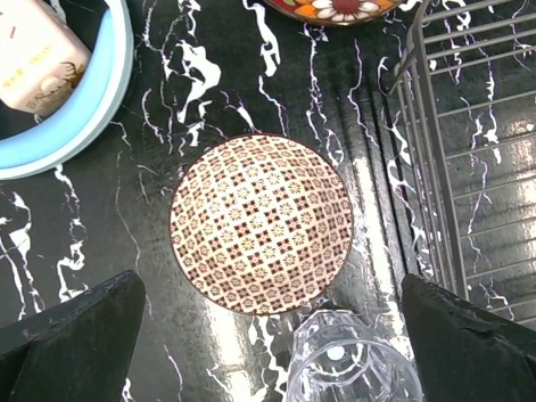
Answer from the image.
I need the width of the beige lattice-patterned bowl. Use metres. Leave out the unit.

0.112

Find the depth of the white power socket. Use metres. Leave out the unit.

0.264

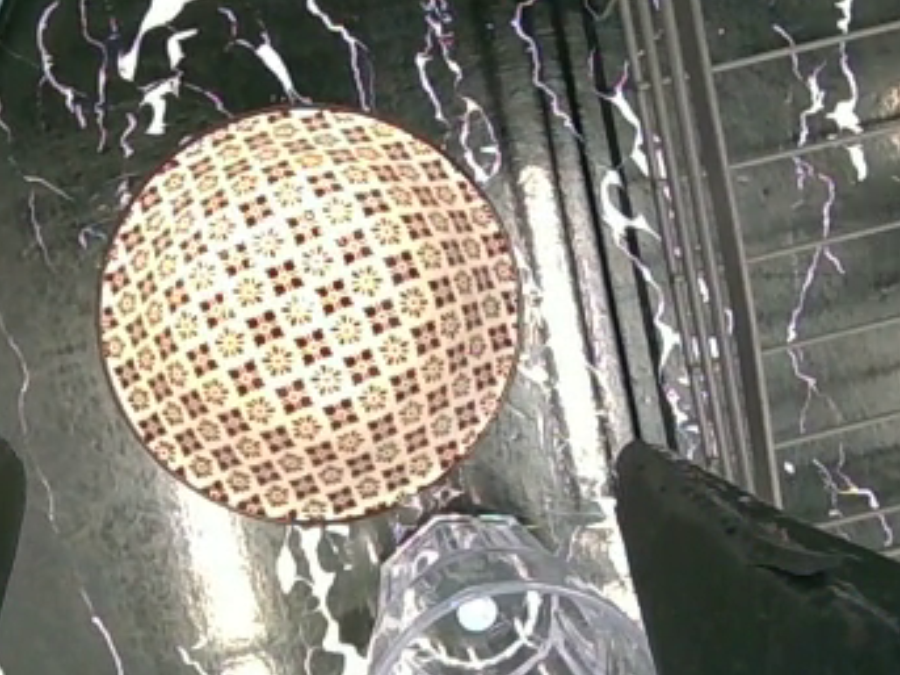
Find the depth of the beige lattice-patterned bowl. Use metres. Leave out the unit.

0.256

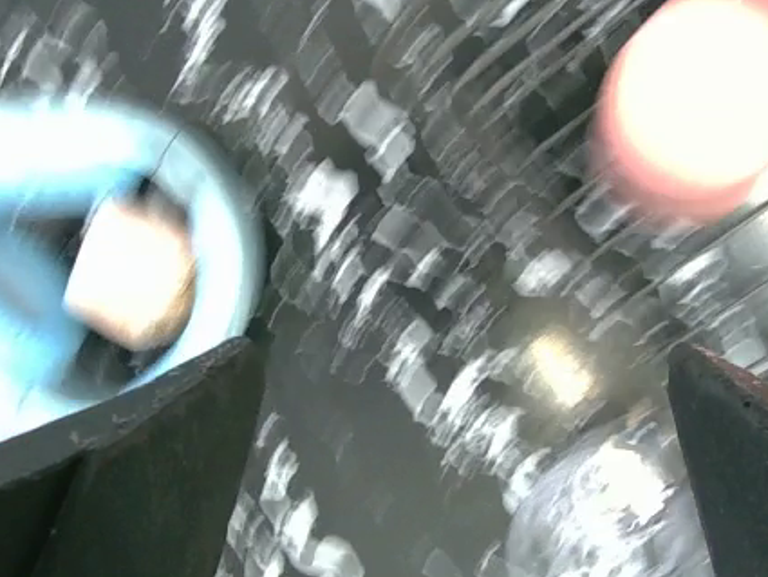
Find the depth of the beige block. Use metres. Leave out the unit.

0.392

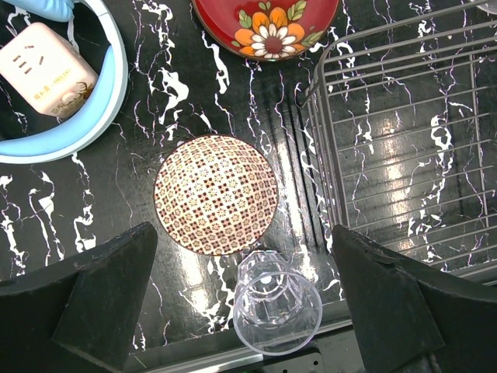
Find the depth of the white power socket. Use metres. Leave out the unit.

0.256

